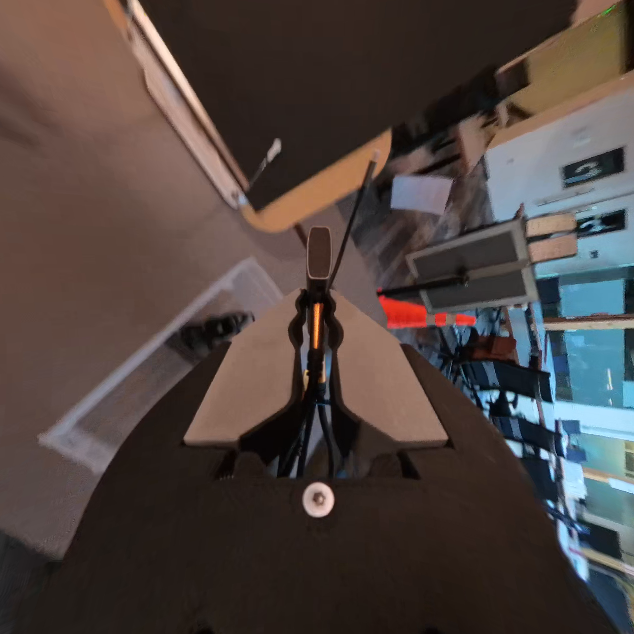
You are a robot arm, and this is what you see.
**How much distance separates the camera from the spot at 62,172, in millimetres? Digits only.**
318

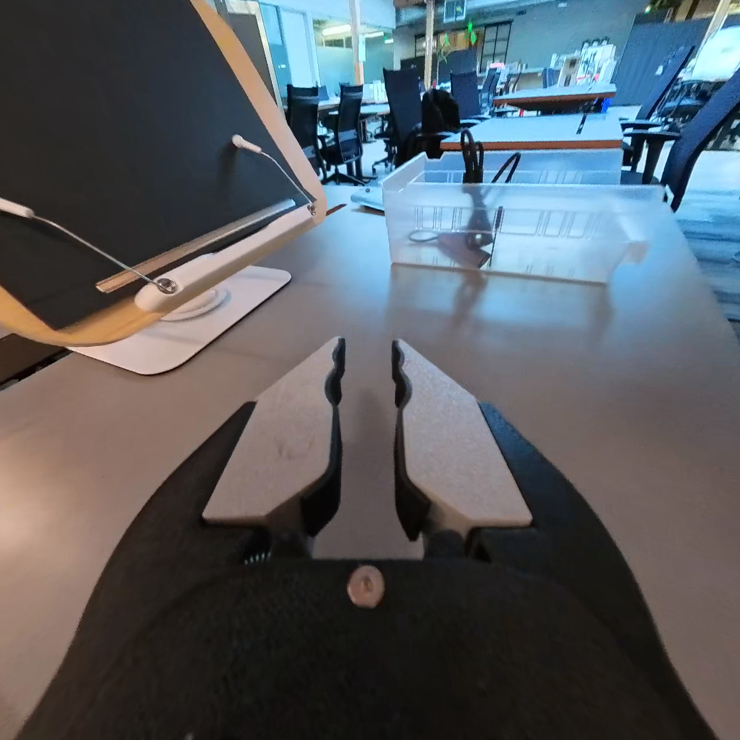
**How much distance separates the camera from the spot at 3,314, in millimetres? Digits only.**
170

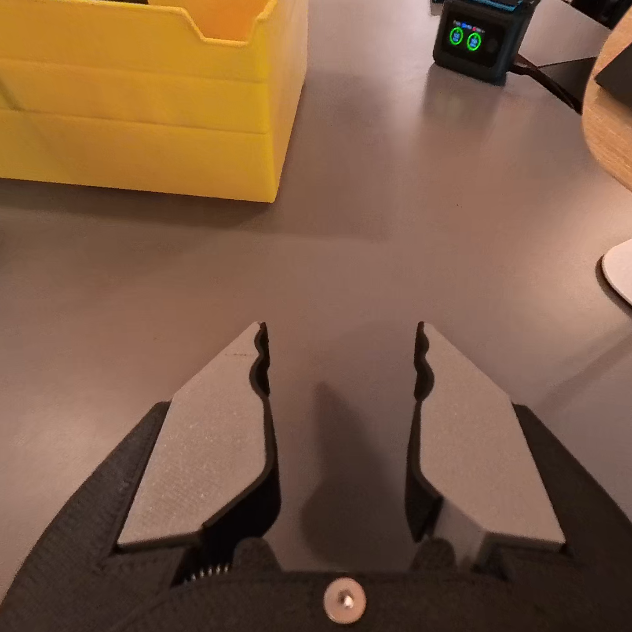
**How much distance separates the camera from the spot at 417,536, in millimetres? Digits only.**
71

